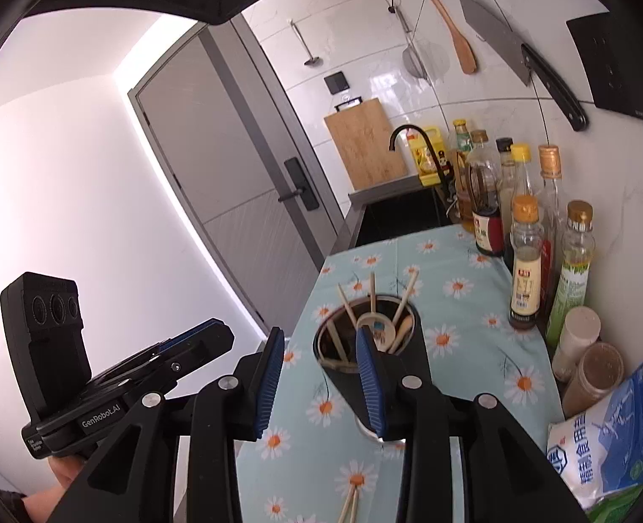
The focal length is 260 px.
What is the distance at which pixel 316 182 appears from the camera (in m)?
1.206

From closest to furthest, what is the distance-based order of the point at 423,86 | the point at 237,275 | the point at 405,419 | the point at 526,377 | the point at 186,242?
the point at 405,419 < the point at 526,377 < the point at 423,86 < the point at 186,242 < the point at 237,275

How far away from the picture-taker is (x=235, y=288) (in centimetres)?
172.6

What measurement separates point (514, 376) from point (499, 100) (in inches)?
18.33

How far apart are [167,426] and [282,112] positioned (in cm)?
124.0

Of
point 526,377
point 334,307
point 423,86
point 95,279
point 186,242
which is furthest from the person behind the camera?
point 186,242

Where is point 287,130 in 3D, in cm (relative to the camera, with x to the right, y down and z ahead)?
(-15.6, -61.3, 109.3)

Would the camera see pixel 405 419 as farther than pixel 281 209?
No

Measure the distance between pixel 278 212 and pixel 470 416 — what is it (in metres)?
1.352

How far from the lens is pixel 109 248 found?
3.305 feet

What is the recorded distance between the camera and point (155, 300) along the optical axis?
121.4 cm

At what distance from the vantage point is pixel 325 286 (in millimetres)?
657

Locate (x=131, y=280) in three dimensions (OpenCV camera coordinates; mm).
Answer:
(-1002, 89, 1102)

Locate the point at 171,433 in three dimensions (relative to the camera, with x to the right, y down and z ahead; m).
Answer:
(-0.048, 0.055, 0.060)

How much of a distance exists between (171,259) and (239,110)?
92.4cm

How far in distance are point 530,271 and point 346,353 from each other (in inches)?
10.16

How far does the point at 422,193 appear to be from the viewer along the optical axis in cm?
99.9

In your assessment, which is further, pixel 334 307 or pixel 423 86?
pixel 423 86

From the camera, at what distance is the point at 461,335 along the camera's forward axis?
354 mm

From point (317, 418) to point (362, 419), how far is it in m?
0.108

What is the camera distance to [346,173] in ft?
3.722

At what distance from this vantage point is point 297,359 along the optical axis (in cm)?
47.1

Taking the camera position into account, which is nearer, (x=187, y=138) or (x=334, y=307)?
(x=334, y=307)
